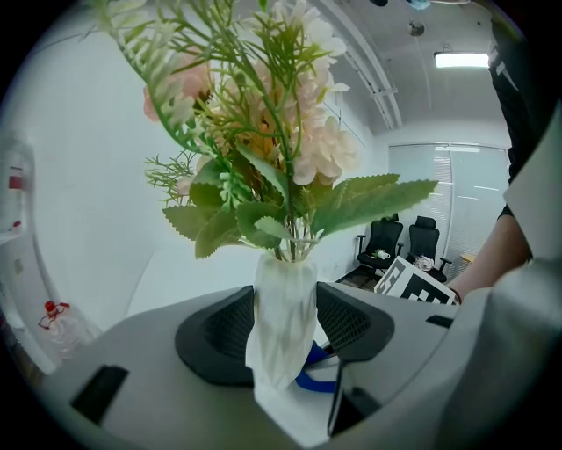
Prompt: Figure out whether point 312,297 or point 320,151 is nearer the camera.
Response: I'd say point 320,151.

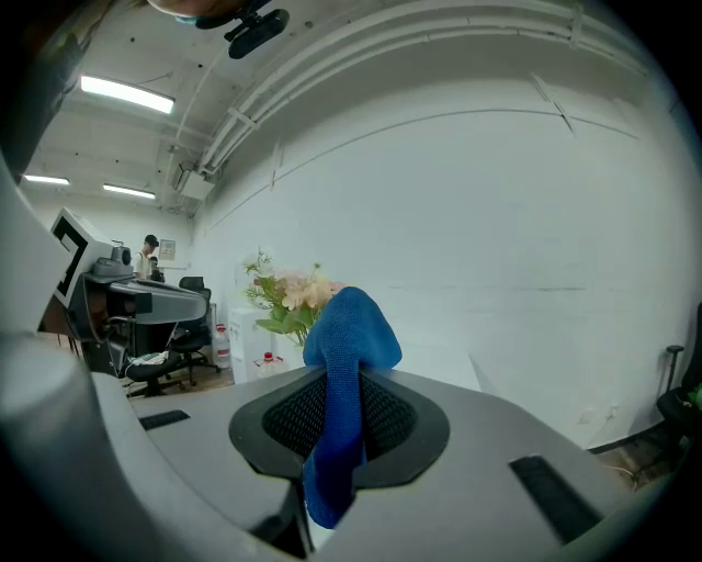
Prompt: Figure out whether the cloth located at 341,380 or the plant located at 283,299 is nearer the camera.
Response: I'd say the cloth.

